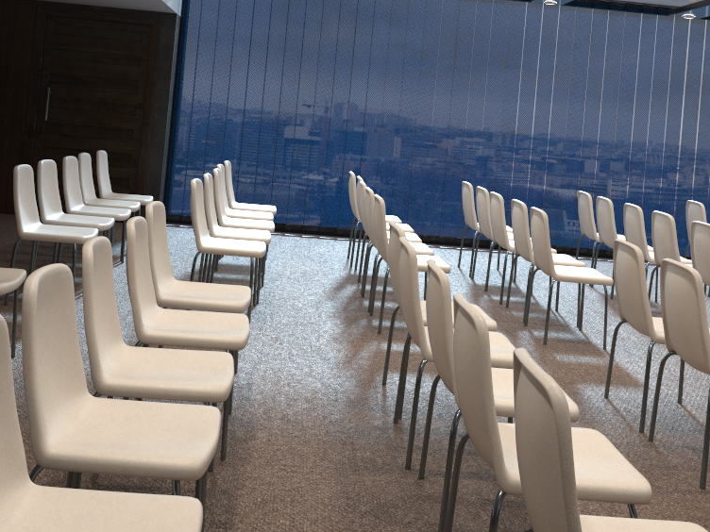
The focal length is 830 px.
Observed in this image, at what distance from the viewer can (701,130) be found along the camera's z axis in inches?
396

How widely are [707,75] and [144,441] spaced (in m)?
9.42

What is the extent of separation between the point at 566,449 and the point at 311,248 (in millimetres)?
7312

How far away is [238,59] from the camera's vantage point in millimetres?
9524

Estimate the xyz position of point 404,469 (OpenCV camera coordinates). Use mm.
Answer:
(201, 808, 3596)

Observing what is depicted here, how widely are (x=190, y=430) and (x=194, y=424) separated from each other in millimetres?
37

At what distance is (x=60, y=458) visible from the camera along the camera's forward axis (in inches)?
89.0

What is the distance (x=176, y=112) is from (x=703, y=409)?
6759 millimetres

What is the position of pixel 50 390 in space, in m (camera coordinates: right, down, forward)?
(-0.87, 0.35, 2.46)

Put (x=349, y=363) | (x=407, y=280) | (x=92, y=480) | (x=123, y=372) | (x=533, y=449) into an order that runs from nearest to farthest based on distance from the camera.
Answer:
(x=533, y=449) < (x=123, y=372) < (x=92, y=480) < (x=407, y=280) < (x=349, y=363)

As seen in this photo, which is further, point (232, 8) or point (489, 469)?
point (232, 8)

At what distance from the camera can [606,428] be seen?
4311 millimetres

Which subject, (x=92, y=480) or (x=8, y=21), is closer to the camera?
(x=92, y=480)

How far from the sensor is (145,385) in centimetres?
284

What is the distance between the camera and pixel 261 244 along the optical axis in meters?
5.93

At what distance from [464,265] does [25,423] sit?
577 centimetres

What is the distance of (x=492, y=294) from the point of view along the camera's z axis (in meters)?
7.40

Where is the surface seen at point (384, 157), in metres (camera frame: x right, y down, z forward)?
(0.36, -1.28, 9.85)

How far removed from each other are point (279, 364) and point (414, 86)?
5.71m

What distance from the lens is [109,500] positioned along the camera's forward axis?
204 cm

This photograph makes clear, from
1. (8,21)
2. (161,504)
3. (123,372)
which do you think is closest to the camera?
(161,504)

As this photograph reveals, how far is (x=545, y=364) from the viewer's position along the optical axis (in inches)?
211
